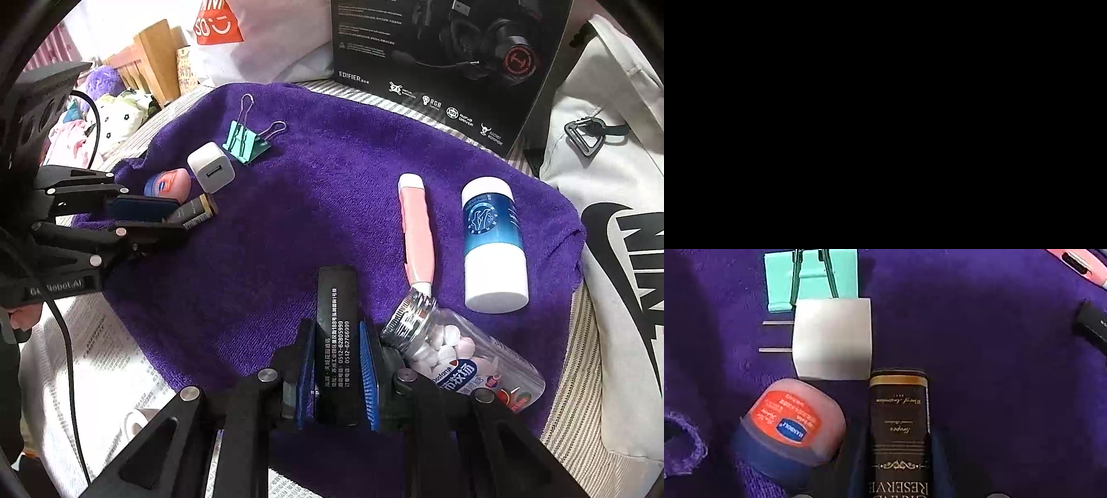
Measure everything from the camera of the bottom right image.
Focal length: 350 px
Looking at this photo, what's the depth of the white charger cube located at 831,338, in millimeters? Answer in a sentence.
The white charger cube located at 831,338 sits 118 mm from the camera.
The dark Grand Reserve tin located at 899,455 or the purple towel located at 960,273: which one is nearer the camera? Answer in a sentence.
Out of the dark Grand Reserve tin located at 899,455 and the purple towel located at 960,273, closest to the camera is the dark Grand Reserve tin.
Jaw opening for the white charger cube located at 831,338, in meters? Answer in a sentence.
A grasp on the white charger cube located at 831,338 requires a jaw opening of about 0.03 m.
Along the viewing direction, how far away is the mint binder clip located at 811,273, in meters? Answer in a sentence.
Relative to the camera, the mint binder clip located at 811,273 sits at a depth of 0.14 m.
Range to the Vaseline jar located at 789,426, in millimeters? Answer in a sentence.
The Vaseline jar located at 789,426 sits 107 mm from the camera.
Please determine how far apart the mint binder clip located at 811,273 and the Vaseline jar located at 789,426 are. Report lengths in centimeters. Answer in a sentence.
distance from the mint binder clip located at 811,273 to the Vaseline jar located at 789,426 is roughly 7 cm
